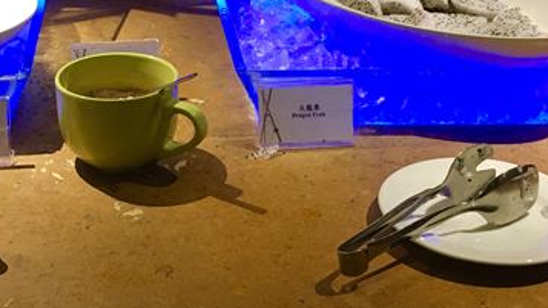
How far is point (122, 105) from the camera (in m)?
0.914
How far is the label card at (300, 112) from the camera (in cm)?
98.1
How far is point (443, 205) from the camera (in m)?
0.788
